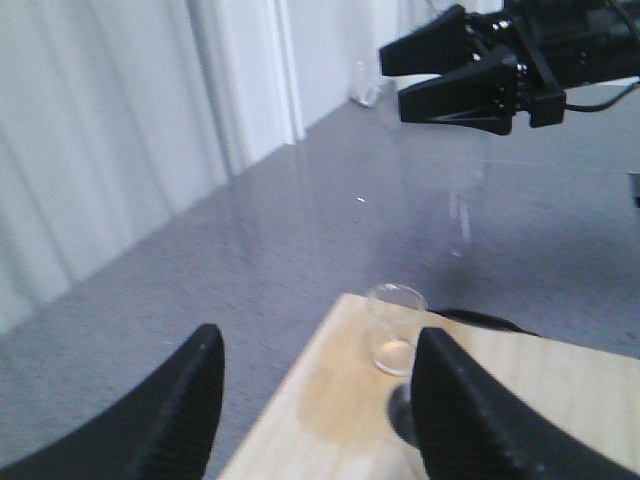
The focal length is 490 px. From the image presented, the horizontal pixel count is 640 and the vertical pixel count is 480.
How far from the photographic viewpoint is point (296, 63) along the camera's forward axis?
1.03 m

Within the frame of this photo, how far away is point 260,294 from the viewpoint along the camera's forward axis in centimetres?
57.9

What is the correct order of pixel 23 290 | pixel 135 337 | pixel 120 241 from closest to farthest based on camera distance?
pixel 135 337 → pixel 23 290 → pixel 120 241

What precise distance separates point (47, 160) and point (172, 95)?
0.700 feet

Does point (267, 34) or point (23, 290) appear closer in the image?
point (23, 290)

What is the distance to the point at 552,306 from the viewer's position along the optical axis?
1.702ft

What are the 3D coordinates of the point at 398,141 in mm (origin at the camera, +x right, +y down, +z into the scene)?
(160, -162, 1014)

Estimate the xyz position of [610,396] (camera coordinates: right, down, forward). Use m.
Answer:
(0.224, 0.137, 0.385)

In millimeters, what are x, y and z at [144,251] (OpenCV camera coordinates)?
(-246, 44, 692)

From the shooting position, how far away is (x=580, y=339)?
47.1 cm

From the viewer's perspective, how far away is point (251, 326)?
1.732ft

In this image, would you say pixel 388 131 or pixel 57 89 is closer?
pixel 57 89

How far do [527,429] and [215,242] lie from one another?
65.1 cm

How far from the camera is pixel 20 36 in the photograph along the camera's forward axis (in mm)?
558

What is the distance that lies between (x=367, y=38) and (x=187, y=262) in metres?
0.92

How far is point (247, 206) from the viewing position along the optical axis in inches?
31.39

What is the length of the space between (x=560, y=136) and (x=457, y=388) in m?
0.99

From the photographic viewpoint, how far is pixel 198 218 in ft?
2.53

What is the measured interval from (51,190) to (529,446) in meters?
0.66

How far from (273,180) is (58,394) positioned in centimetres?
50.7

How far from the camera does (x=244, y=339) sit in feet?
1.67

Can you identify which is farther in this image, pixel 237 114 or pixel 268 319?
pixel 237 114

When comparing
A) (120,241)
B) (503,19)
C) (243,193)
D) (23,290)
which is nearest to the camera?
(503,19)
